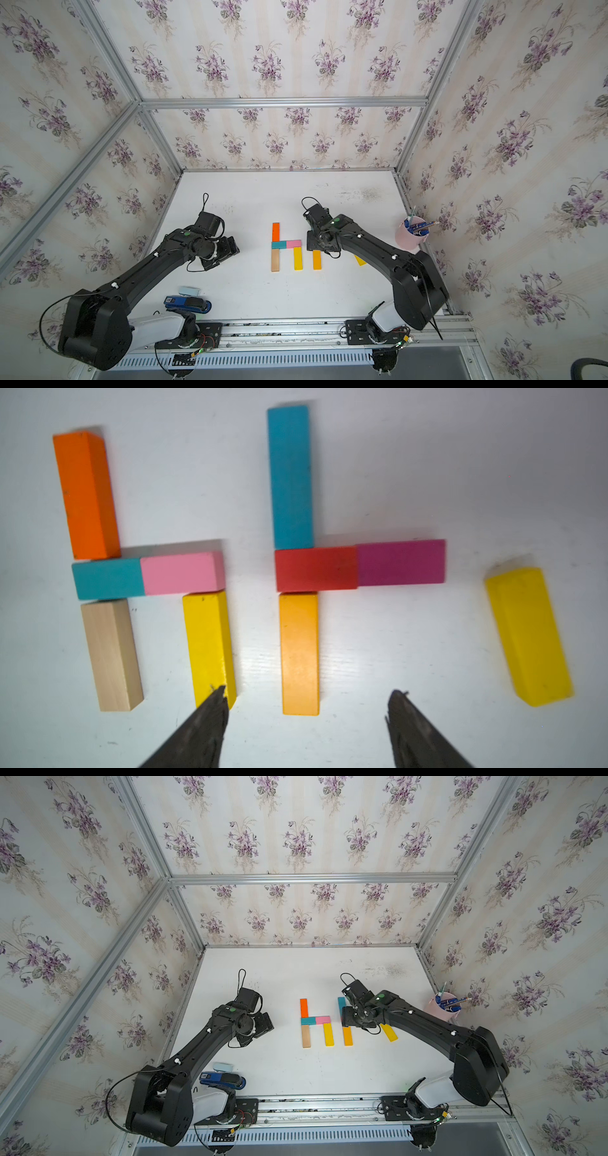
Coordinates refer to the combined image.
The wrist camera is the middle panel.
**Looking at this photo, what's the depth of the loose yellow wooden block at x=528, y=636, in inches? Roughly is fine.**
6 in

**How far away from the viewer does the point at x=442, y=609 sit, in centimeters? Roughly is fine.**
17 cm

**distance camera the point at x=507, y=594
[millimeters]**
152 mm

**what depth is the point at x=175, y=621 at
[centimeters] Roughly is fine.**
19 cm

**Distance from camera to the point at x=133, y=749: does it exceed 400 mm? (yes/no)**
No

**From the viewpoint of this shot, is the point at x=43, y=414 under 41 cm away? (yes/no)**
Yes

